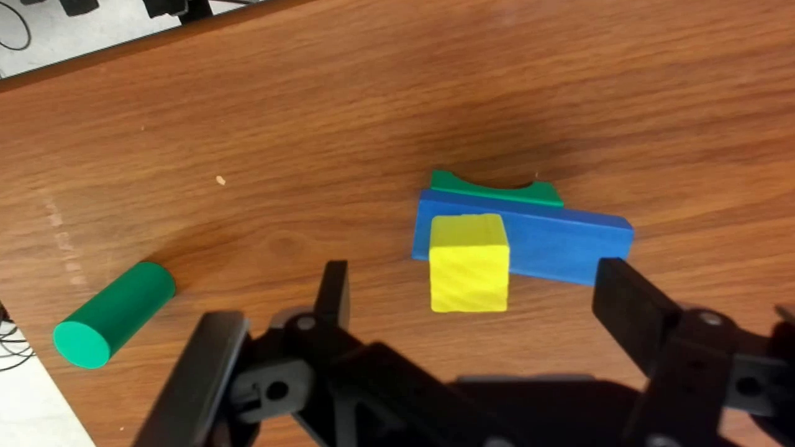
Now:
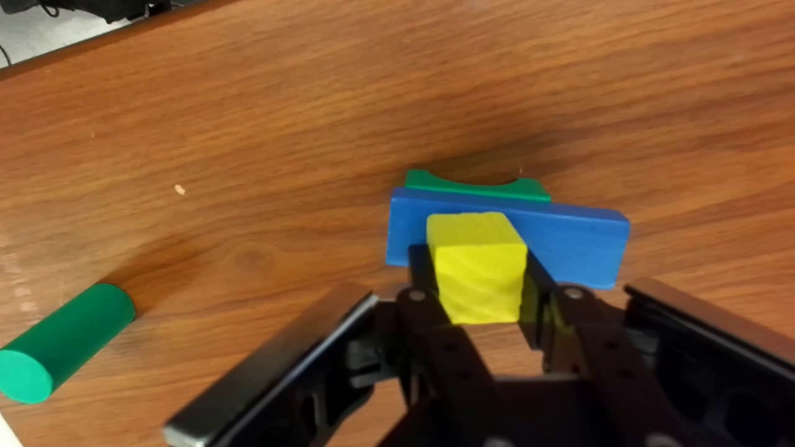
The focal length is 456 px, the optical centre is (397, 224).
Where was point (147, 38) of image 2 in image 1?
[196, 42]
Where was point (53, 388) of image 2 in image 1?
[110, 356]
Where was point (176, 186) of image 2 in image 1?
[218, 177]
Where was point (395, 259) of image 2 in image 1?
[417, 254]
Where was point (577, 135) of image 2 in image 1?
[590, 144]
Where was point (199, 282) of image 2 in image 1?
[235, 264]
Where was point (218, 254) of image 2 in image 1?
[254, 240]
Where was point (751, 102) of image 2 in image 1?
[754, 120]
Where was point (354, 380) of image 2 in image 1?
on the gripper
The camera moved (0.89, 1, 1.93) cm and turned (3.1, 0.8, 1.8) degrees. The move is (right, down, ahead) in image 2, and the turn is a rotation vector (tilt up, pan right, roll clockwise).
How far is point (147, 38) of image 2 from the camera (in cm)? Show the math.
Match in image 1: (196, 42)
Lens distortion: small
With the camera's turn undone = (196, 42) rotated by (-3.1, -0.8, -1.8) degrees = (187, 75)
Shift in x = 187 − 147 = 40 px
Pixels from centre = 187 − 397 = -210 px
Depth = (focal length × move right − pixels from centre × move ahead) ÷ shift = (456 × 0.89 − (-210) × 1.93) ÷ 40 = (405.84 − (-405.3)) ÷ 40 = 811.14 ÷ 40 = 20.3 cm
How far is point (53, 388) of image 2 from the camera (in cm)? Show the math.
Match in image 1: (110, 356)
Lens distortion: small
With the camera's turn undone = (110, 356) rotated by (-3.1, -0.8, -1.8) degrees = (101, 394)
Shift in x = 101 − 53 = 48 px
Pixels from centre = 101 − 397 = -296 px
Depth = (focal length × move right − pixels from centre × move ahead) ÷ shift = (456 × 0.89 − (-296) × 1.93) ÷ 48 = (405.84 − (-571.28)) ÷ 48 = 977.12 ÷ 48 = 20.4 cm
